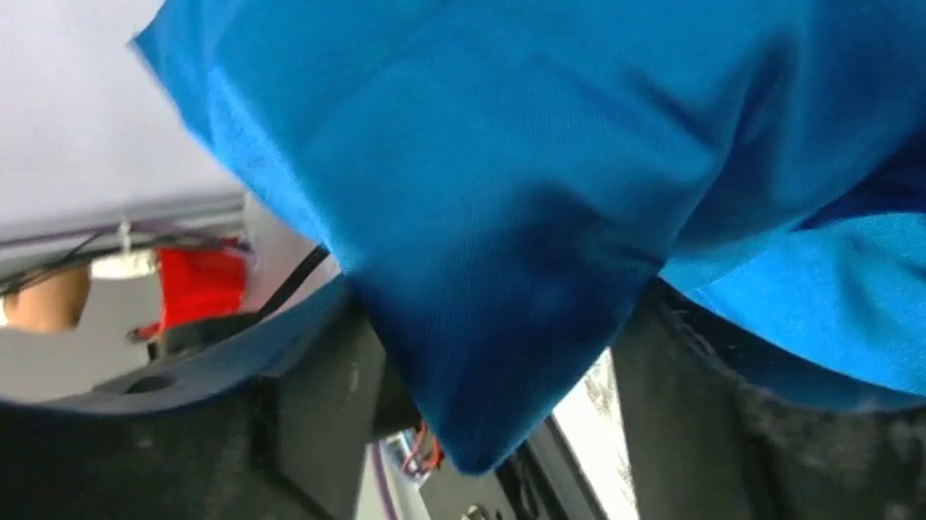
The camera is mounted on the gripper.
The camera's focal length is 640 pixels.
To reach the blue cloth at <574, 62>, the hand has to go right.
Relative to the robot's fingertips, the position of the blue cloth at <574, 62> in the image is higher.
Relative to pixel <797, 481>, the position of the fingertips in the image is higher.
